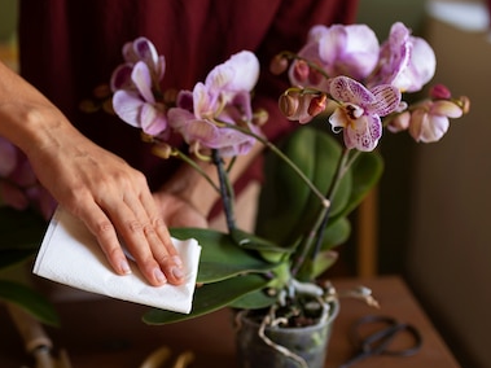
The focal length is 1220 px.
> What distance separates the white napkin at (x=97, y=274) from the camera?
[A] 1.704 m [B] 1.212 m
B
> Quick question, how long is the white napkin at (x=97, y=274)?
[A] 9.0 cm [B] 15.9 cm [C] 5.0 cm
B
